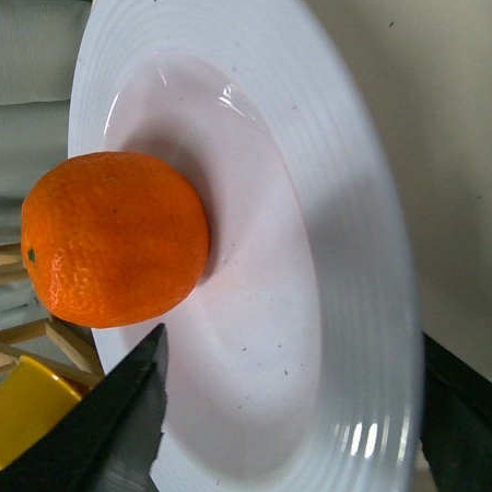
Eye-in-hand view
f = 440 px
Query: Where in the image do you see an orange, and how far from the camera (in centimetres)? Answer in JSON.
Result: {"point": [114, 237], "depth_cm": 15}
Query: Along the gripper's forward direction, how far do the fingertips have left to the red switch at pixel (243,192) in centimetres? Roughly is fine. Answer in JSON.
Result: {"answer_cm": null}
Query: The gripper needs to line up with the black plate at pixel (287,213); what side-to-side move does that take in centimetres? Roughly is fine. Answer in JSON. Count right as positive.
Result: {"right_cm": null}
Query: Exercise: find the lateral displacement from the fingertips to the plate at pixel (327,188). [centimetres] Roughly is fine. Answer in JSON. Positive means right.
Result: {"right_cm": 1}
